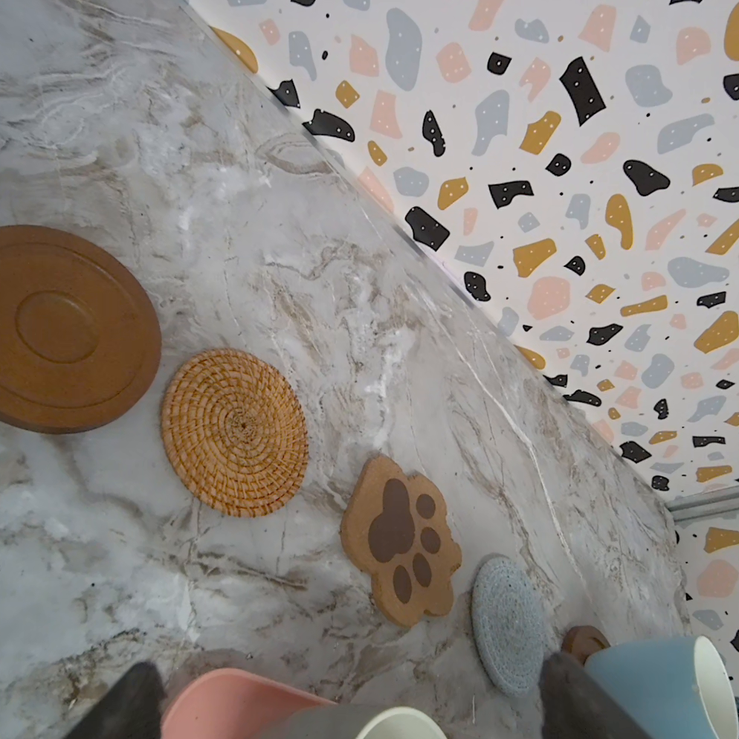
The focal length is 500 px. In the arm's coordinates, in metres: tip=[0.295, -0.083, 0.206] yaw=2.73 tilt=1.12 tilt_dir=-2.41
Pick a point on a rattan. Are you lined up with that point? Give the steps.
Rattan: at (235, 441)
Spot straight below the gripper: (54, 696)
Offset right in the picture ~ 0.070 m
Offset up in the picture ~ 0.134 m
Picture right, in the arm's axes = (cos(yaw), sin(yaw)) = (cos(2.73), sin(2.73)) = (-0.916, 0.400)
Picture up, in the arm's axes = (-sin(yaw), cos(yaw)) = (-0.400, -0.916)
Move = offset right * picture right + offset up * picture up = 0.070 * (-0.916, 0.400) + 0.134 * (-0.400, -0.916) = (-0.118, -0.095) m
Target = tip + move = (0.295, -0.083) + (-0.118, -0.095) = (0.177, -0.178) m
Distance to move = sqrt((-0.118)**2 + (-0.095)**2) = 0.151 m
Lined up (within 0.02 m)? 0.151 >= 0.02, so no
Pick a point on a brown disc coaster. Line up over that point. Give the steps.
Brown disc coaster: at (42, 327)
Spot straight below the gripper: (54, 696)
Offset right in the picture ~ -0.049 m
Offset up in the picture ~ 0.160 m
Picture right, in the arm's axes = (cos(yaw), sin(yaw)) = (cos(2.73), sin(2.73)) = (-0.916, 0.400)
Picture up, in the arm's axes = (-sin(yaw), cos(yaw)) = (-0.400, -0.916)
Move = offset right * picture right + offset up * picture up = -0.049 * (-0.916, 0.400) + 0.160 * (-0.400, -0.916) = (-0.019, -0.166) m
Target = tip + move = (0.295, -0.083) + (-0.019, -0.166) = (0.276, -0.249) m
Distance to move = sqrt((-0.019)**2 + (-0.166)**2) = 0.167 m
Lined up before the move (within 0.02 m)? 0.167 >= 0.02, so no
